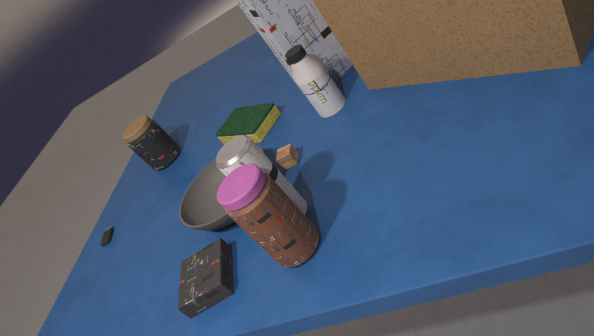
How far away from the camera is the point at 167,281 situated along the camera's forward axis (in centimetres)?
70.8

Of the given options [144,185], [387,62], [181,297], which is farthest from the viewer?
[144,185]

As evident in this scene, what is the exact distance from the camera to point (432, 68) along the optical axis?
2.129 feet

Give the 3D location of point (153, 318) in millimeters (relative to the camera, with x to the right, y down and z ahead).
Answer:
(-198, 209, 663)

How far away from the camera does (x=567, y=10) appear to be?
1.635 feet

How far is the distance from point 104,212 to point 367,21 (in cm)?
69.2

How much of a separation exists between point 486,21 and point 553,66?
9.3cm

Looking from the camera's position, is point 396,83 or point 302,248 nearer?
point 302,248

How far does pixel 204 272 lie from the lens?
0.62 metres

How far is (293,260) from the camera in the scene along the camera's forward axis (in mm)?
558

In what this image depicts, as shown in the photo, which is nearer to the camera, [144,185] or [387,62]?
[387,62]

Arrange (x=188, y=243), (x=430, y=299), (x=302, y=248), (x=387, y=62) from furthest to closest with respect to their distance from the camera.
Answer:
(x=188, y=243) → (x=387, y=62) → (x=302, y=248) → (x=430, y=299)

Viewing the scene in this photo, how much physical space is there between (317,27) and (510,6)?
1.097 feet

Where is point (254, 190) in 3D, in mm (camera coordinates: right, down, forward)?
(-45, 24, 505)

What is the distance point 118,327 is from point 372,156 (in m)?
0.44

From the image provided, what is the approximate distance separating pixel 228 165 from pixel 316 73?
0.792 ft

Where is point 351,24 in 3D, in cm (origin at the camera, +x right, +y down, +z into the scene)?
(7.5, -19.9, 66.2)

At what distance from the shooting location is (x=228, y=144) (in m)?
0.58

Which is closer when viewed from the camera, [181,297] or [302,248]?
[302,248]

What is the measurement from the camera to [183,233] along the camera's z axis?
774mm

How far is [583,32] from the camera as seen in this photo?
53.6 centimetres

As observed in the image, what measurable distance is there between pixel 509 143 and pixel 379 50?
24.0cm

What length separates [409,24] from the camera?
610 millimetres
